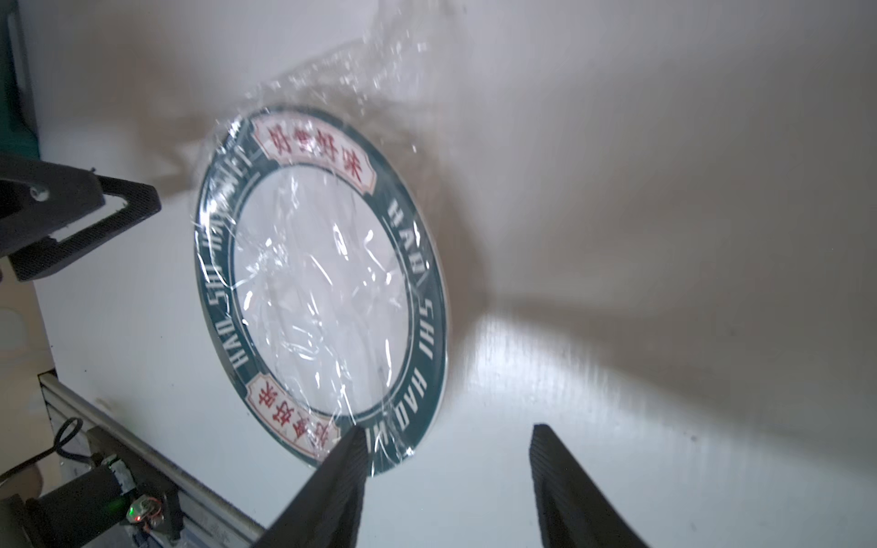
Best lateral move for the gripper to clear the plastic wrap at pixel (308, 265): right.
As the camera sees it, getting the plate at pixel (423, 303) to the plastic wrap at pixel (308, 265) takes a move of 6 cm to the left, 2 cm up and 3 cm forward.
